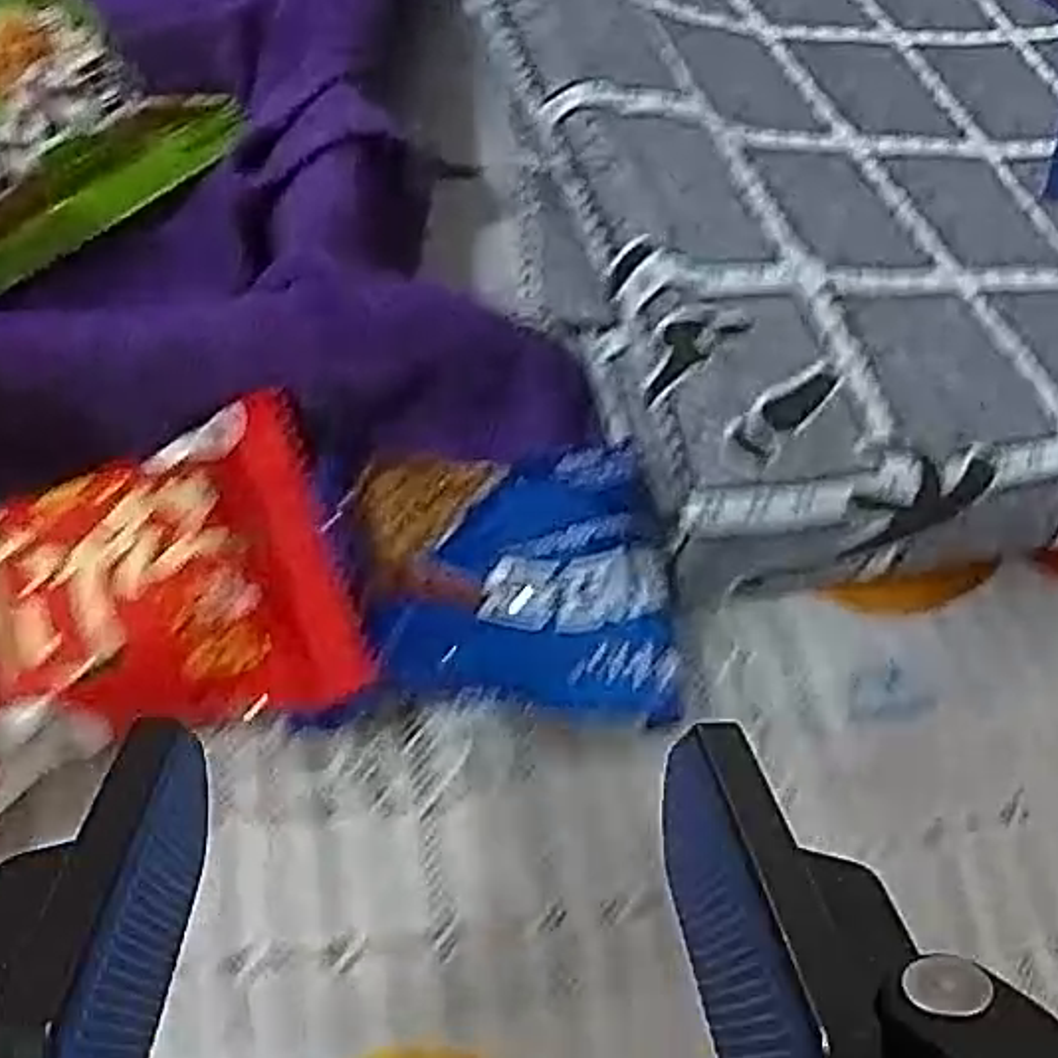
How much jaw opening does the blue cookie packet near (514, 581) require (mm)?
49
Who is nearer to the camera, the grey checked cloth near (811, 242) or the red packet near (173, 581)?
red packet
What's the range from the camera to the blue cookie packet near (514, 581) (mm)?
186
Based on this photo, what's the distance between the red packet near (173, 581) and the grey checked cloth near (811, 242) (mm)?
125
